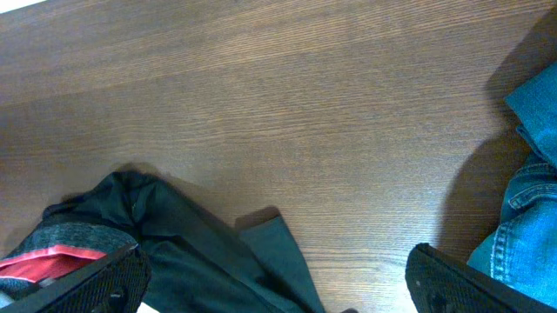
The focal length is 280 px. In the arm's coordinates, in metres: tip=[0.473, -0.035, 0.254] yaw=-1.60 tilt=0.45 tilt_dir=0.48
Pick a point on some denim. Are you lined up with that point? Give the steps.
Denim: at (513, 256)
Going straight down, the gripper lands at: (325, 175)
Offset right in the picture ~ 0.172 m
Offset up in the picture ~ -0.062 m
Picture right, in the arm's axes = (cos(yaw), sin(yaw)) = (cos(-1.60), sin(-1.60)) = (-0.029, -1.000)
Picture up, in the arm's axes = (-sin(yaw), cos(yaw)) = (1.000, -0.029)
Move = offset right * picture right + offset up * picture up = 0.172 * (-0.029, -1.000) + (-0.062) * (1.000, -0.029) = (-0.067, -0.170) m
New position = tip + move = (0.473, -0.035) + (-0.067, -0.170) = (0.406, -0.205) m
Length of the move = sqrt((-0.067)**2 + (-0.170)**2) = 0.183 m
Lined up (within 0.02 m)? 0.183 >= 0.02, so no
